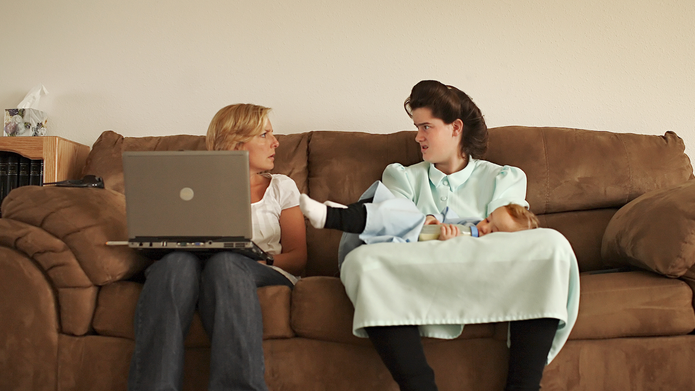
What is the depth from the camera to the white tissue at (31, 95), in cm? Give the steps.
Edges: (42, 84), (20, 108)
Real size across the line of sight ≈ 13.0 cm
Apparent size = √((42 - 20)² + (108 - 84)²) = 33 px
Focal length ≈ 640 px
Depth = focal length · real size / apparent size = 640 · 13.0 / 33 = 252.1 cm
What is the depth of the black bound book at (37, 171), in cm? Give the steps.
Edges: (36, 159), (35, 185)
Real size across the line of sight ≈ 9.4 cm
Apparent size = √((36 - 35)² + (185 - 159)²) = 26 px
Depth = focal length · real size / apparent size = 640 · 9.4 / 26 = 231.4 cm
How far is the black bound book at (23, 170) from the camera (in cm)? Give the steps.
Edges: (24, 157), (22, 186)
Real size across the line of sight ≈ 10.6 cm
Apparent size = √((24 - 22)² + (186 - 157)²) = 29 px
Depth = focal length · real size / apparent size = 640 · 10.6 / 29 = 233.9 cm
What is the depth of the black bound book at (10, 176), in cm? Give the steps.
Edges: (8, 156), (1, 203)
Real size across the line of sight ≈ 17.3 cm
Apparent size = √((8 - 1)² + (203 - 156)²) = 48 px
Depth = focal length · real size / apparent size = 640 · 17.3 / 48 = 230.7 cm
